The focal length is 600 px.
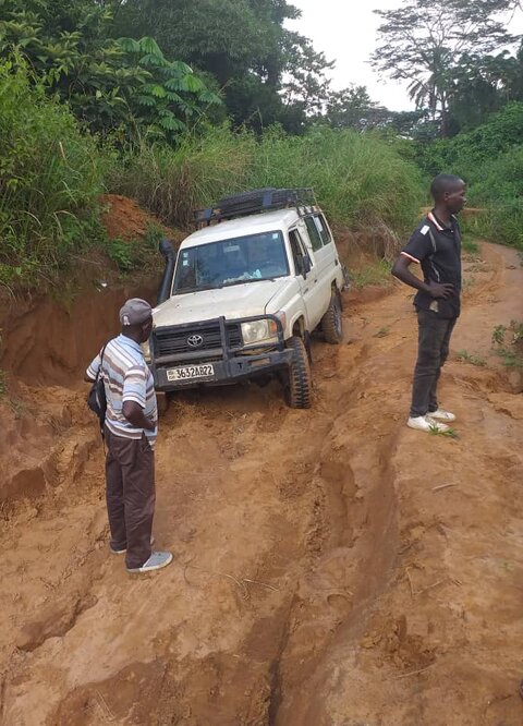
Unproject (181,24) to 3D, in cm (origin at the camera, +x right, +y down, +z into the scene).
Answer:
(-228, -965, 1711)

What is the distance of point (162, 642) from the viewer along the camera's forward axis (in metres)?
3.23

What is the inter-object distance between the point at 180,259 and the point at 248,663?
16.3 ft

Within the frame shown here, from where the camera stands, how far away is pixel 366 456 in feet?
15.3

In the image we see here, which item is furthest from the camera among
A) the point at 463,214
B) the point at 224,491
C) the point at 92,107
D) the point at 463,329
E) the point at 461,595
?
the point at 463,214

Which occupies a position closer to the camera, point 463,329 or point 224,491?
point 224,491

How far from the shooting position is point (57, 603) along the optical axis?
370cm

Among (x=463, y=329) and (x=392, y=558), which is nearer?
(x=392, y=558)

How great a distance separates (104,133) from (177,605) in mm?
9179

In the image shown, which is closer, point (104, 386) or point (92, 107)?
point (104, 386)

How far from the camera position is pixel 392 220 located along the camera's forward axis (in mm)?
14844

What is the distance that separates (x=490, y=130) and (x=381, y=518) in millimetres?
29550

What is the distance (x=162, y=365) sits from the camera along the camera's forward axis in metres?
5.94

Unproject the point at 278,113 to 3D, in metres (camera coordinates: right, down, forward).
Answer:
(0.60, -8.77, 21.14)

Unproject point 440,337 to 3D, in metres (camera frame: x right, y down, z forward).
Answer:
(1.28, -0.18, 4.28)

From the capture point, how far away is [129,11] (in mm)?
17109

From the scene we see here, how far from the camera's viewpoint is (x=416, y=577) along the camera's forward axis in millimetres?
3006

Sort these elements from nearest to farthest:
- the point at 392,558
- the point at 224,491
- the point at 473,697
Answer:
1. the point at 473,697
2. the point at 392,558
3. the point at 224,491

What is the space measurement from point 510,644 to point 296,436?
3370 millimetres

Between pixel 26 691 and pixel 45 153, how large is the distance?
4.84m

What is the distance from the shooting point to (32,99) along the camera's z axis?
6074 millimetres

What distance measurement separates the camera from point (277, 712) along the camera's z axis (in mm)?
2740

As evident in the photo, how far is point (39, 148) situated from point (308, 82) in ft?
71.6
